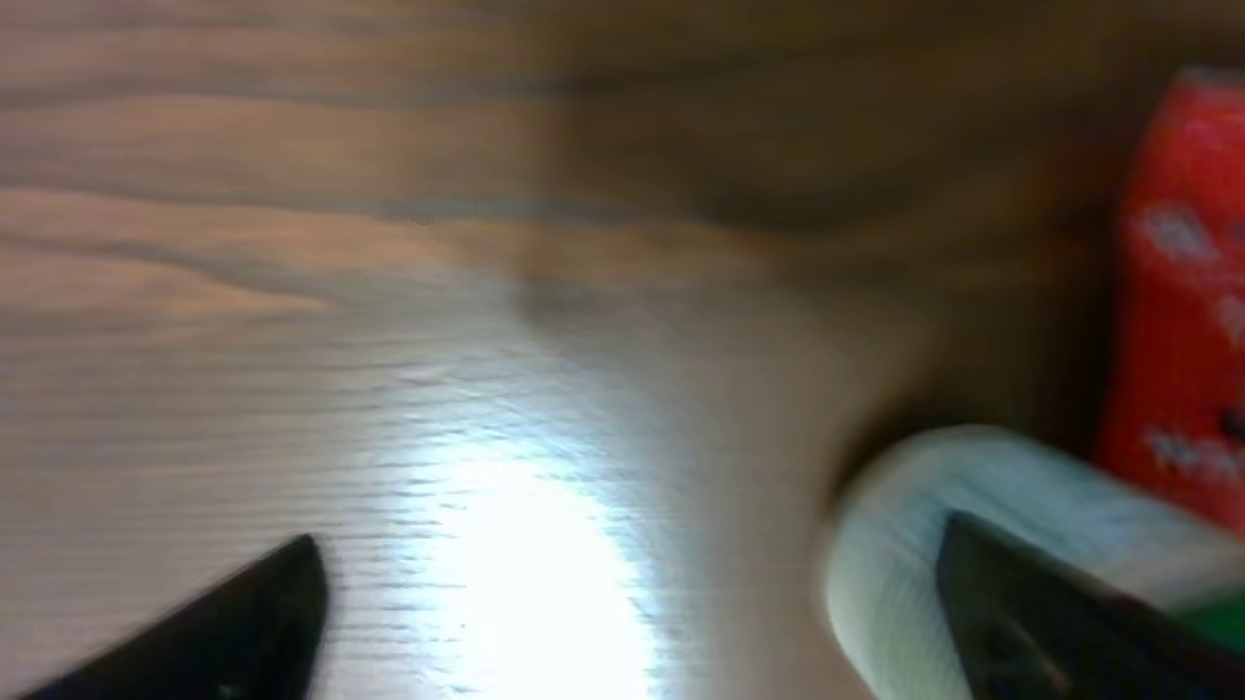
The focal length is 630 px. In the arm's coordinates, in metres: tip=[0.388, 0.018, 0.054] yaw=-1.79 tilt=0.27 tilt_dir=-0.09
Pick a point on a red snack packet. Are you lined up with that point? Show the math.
Red snack packet: pixel (1173, 430)
Spot straight below the gripper: (627, 446)
Offset right in the picture ≈ 0.113 m
Offset up in the picture ≈ 0.014 m
Picture right, in the arm's axes = (cos(yaw), sin(yaw)) = (cos(-1.79), sin(-1.79)) = (-0.217, -0.976)
Picture up, in the arm's axes = (-sin(yaw), cos(yaw)) = (0.976, -0.217)
Move = offset right × picture right + offset up × picture up = 0.113 × (-0.217, -0.976) + 0.014 × (0.976, -0.217) = (-0.011, -0.113) m
New position = tip + move = (0.388, 0.018) + (-0.011, -0.113) = (0.377, -0.095) m
Length of the move = √((-0.011)² + (-0.113)²) = 0.114 m
Lined up (within 0.02 m)? 0.114 ≥ 0.02, so no
